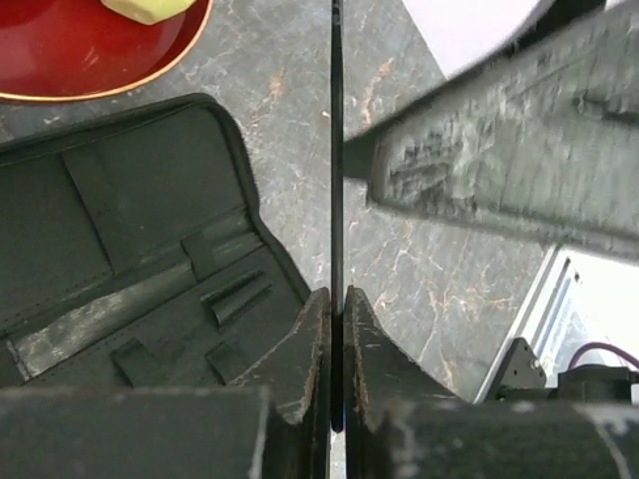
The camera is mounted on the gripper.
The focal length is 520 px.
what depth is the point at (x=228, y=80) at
42.2 centimeters
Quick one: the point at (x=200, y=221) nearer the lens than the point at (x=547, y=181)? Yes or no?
no
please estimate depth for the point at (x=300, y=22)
49.5 centimeters
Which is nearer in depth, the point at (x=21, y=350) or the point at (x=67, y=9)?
the point at (x=21, y=350)
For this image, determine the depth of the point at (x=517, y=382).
56.3 centimeters
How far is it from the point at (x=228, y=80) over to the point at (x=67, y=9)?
12.3 centimeters
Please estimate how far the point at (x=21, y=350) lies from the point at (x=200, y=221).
13.5 centimeters
